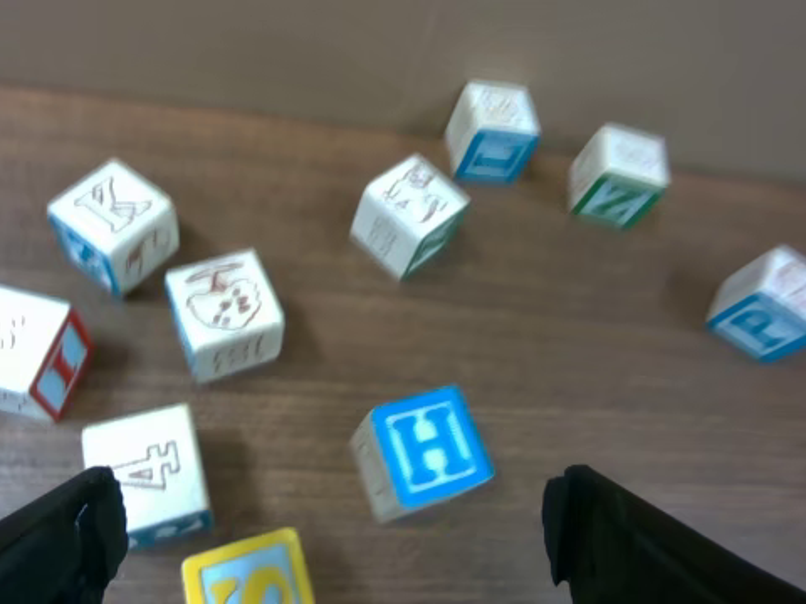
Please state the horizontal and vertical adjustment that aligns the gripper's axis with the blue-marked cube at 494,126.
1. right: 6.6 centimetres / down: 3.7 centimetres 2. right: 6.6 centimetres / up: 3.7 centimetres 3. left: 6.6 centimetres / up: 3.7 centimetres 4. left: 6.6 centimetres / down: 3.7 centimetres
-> 2
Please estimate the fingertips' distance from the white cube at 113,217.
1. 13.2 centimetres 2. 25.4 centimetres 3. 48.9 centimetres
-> 1
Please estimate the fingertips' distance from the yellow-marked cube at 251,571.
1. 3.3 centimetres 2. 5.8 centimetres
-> 2
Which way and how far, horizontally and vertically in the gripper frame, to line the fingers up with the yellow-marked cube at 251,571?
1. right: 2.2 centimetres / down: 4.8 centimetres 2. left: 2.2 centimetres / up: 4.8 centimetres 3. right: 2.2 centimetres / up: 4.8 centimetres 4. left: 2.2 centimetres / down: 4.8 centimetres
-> 4
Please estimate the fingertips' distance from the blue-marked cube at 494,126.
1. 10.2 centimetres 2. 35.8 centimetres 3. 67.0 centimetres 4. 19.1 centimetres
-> 4
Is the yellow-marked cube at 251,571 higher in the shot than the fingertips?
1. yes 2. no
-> 2
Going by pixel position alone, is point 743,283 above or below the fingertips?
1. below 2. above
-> 2
